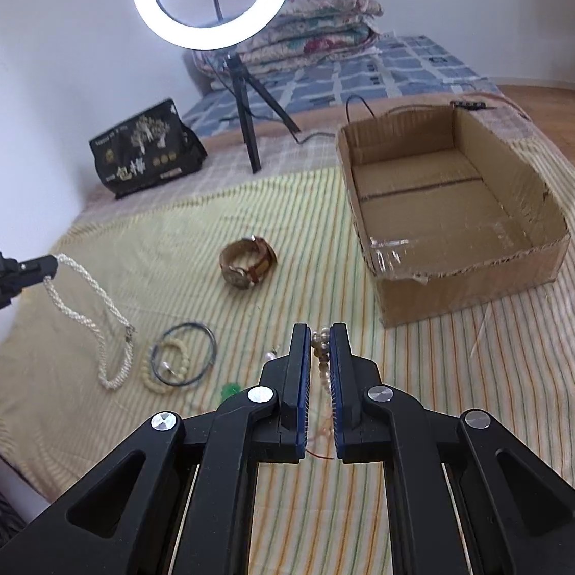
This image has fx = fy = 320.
Prompt: Would placing the brown-strapped watch require more free space than placing the black bag at (151, 148)?
A) yes
B) no
Response: B

Prompt: Which would need a smaller patch of clear table to be put down, the brown-strapped watch or the black bag at (151, 148)?
A) the black bag
B) the brown-strapped watch
Response: B

Prompt: To keep a napkin apart from the black bag at (151, 148), which side of the photo, right or left, should it be placed on?
A) right
B) left
Response: A

